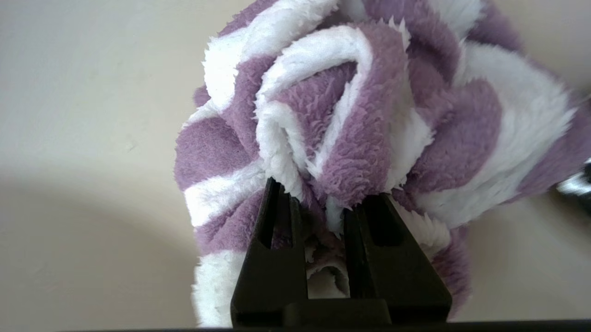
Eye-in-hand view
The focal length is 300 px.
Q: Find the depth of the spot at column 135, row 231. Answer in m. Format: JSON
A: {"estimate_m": 0.163}
